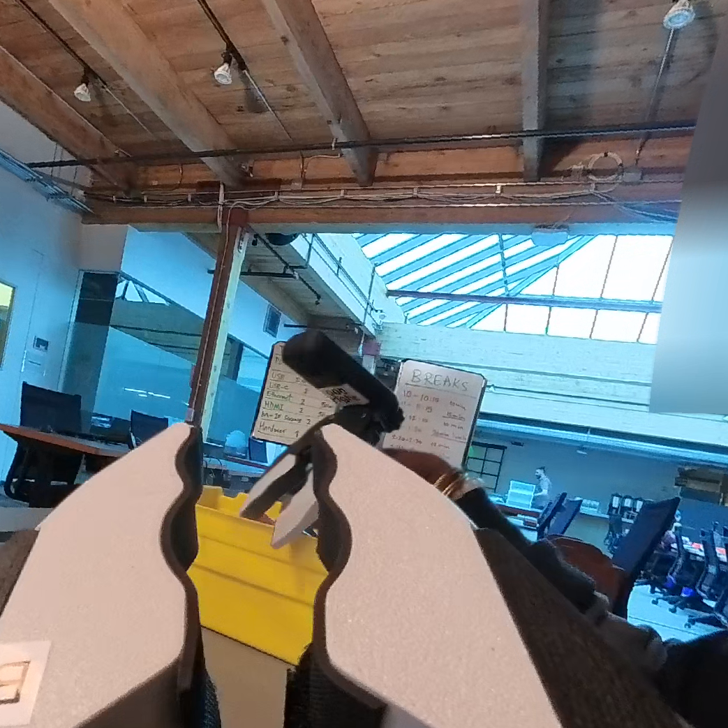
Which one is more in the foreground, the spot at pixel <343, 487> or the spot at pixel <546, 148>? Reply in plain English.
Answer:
Comparing how far the spot at pixel <343, 487> and the spot at pixel <546, 148> are from the camera, the nearer is the spot at pixel <343, 487>.
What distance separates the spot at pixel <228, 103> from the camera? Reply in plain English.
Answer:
The spot at pixel <228, 103> lies at roughly 467 centimeters from the camera.
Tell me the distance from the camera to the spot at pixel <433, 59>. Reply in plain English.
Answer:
From the viewpoint of this photo, the spot at pixel <433, 59> is 403 centimeters away.
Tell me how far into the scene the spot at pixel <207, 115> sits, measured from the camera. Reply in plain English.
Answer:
The estimated depth of the spot at pixel <207, 115> from the camera is 475 centimeters.
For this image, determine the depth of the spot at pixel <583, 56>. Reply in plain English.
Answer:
The distance between the lens and the spot at pixel <583, 56> is 391 centimeters.
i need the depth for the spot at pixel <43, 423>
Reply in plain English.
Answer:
As far as I can tell, the spot at pixel <43, 423> is 296 centimeters from the camera.
